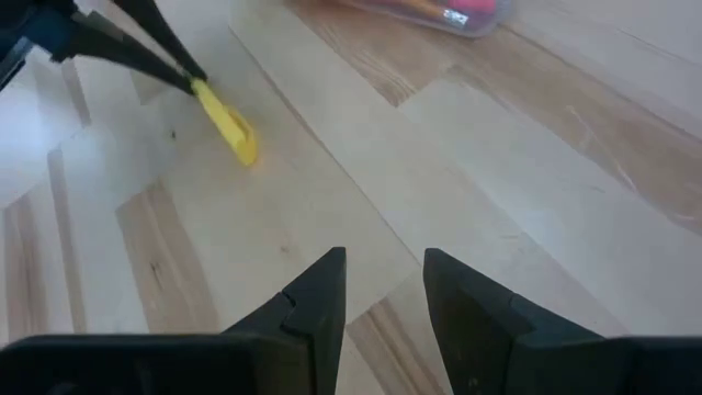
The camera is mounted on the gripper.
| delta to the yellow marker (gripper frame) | Left by 84 millimetres; up by 22 millimetres; forward by 123 millimetres. |
